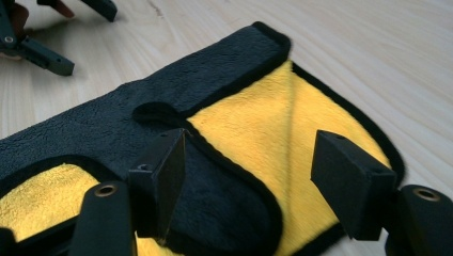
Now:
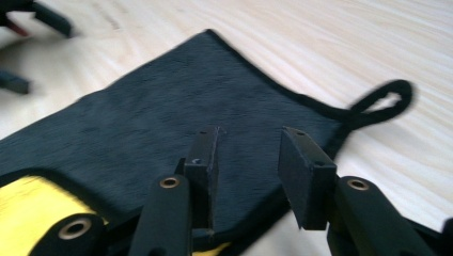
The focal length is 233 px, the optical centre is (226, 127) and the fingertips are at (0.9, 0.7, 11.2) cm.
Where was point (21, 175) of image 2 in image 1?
[62, 161]
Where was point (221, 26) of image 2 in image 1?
[270, 20]
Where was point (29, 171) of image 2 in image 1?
[69, 157]
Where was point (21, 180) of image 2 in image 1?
[60, 168]
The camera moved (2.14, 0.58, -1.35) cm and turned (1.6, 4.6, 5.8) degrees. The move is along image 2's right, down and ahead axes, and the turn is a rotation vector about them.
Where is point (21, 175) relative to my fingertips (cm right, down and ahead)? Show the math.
Same point in image 1: (62, 161)
Lens distortion: small
With the camera's turn undone = (62, 161) rotated by (-1.6, -4.6, -5.8) degrees = (36, 189)
Shift in x = 36 - 21 = 15 px
Pixels from centre = 36 - 226 = -190 px
Depth = (focal length × move right - pixels from centre × move ahead) / shift = (233 × 2.14 - (-190) × (-1.35)) / 15 = (498.62 - 256.5) / 15 = 242.12 / 15 = 16.1 cm
Right of the camera ≈ -14.3 cm
Down from the camera ≈ 3.4 cm
From the fingertips = (right, down, depth) - fingertips = (-14.3, 3.4, 16.1) - (0.9, 0.7, 11.2) = (-15.2, 2.7, 4.9) cm
Would the fingertips close on that exact spot? no
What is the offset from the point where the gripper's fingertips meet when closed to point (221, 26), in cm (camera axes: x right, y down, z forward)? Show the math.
Same point in image 1: (270, 20)
Lens distortion: small
With the camera's turn undone = (270, 20) rotated by (-1.6, -4.6, -5.8) degrees = (240, 26)
Shift in x = 240 - 221 = 19 px
Pixels from centre = 240 - 226 = 14 px
Depth = (focal length × move right - pixels from centre × move ahead) / shift = (233 × 2.14 - 14 × (-1.35)) / 19 = (498.62 - (-18.9)) / 19 = 517.52 / 19 = 27.2 cm
Right of the camera ≈ -0.5 cm
Down from the camera ≈ -12.0 cm
From the fingertips = (right, down, depth) - fingertips = (-0.5, -12.0, 27.2) - (0.9, 0.7, 11.2) = (-1.4, -12.7, 16.0) cm
Would the fingertips close on that exact spot? no
